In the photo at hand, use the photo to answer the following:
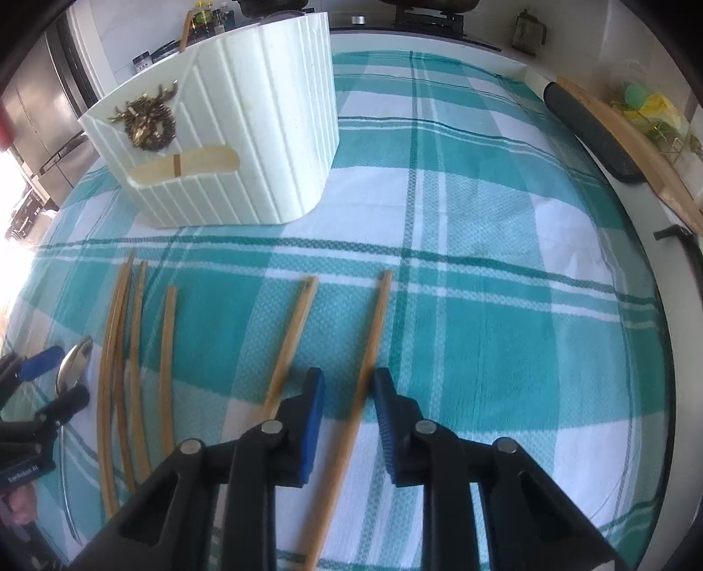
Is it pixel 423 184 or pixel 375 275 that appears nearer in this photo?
pixel 375 275

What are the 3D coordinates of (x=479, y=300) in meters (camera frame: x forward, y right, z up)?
(0.137, 0.073, 0.002)

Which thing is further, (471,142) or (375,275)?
(471,142)

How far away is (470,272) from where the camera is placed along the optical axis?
0.14 metres

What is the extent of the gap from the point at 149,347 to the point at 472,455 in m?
0.18

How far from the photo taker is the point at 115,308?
14.5cm

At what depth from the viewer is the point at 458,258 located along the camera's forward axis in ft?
0.49

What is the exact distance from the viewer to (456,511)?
0.04m

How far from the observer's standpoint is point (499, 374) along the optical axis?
0.12 meters

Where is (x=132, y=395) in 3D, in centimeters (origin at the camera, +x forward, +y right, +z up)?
(12.0, -13.3, -5.7)

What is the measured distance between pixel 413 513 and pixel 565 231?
21.6 centimetres

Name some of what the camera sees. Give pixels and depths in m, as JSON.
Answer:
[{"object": "teal-and-white checked tablecloth", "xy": [505, 307], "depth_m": 0.134}]

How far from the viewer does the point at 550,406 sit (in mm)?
108

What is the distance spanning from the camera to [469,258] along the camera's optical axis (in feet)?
0.49

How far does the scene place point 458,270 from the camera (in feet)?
0.48

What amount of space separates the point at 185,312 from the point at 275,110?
0.407ft

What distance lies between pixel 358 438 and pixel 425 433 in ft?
0.16

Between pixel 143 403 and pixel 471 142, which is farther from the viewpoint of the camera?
pixel 471 142
